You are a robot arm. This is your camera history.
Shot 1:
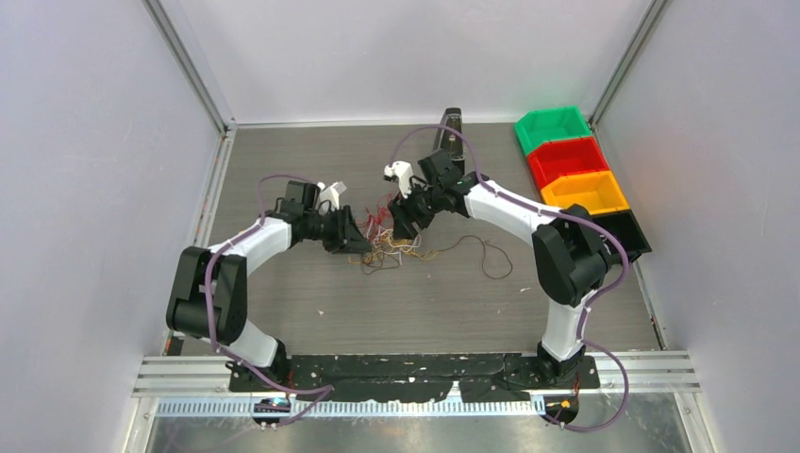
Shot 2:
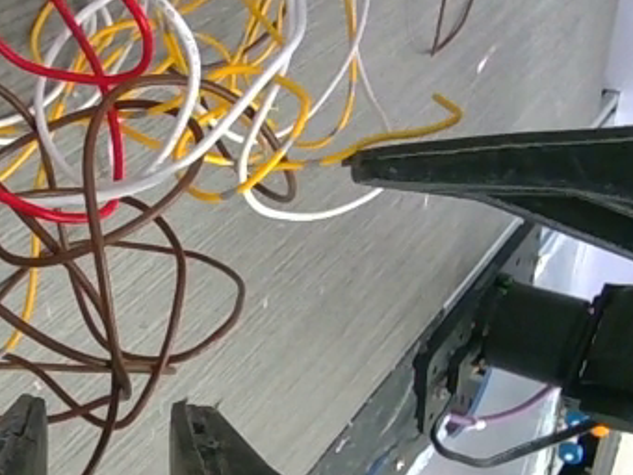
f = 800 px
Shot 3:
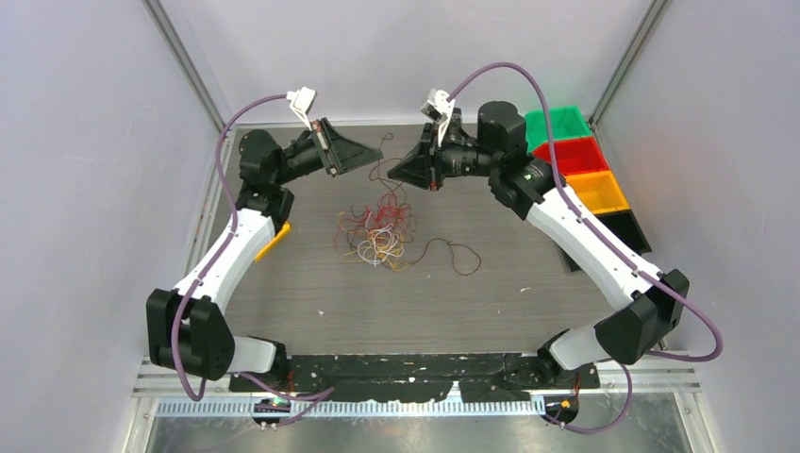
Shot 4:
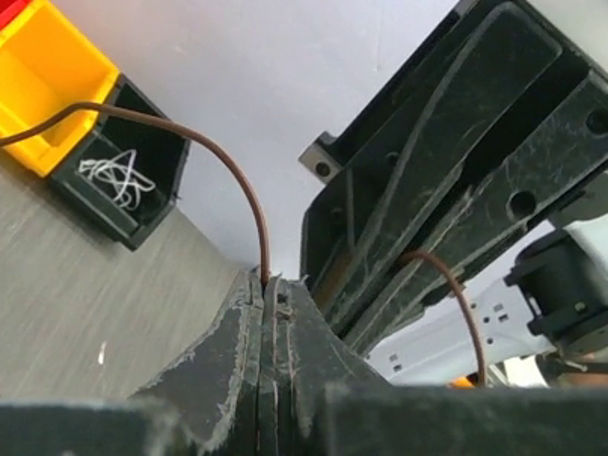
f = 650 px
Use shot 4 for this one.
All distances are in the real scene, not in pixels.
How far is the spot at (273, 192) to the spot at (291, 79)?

It's about 16.5 centimetres.

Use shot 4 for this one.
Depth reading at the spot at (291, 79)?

Roughly 81.9 centimetres.

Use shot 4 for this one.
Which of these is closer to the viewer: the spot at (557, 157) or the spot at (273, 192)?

The spot at (557, 157) sits closer.

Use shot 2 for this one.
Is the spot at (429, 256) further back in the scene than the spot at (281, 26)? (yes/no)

Yes

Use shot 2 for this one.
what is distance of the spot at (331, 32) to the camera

Looks like 33.0 centimetres.

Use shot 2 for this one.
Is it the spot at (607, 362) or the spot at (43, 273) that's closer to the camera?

The spot at (43, 273), by the look of it.

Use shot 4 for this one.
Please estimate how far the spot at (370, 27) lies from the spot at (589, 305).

Approximately 41.5 centimetres.

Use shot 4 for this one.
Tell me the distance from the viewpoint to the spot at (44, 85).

Somewhere near 75.2 centimetres.

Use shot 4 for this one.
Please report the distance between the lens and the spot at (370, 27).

About 77.7 centimetres from the camera.

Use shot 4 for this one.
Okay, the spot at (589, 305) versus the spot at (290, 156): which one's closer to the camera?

Should be the spot at (589, 305).

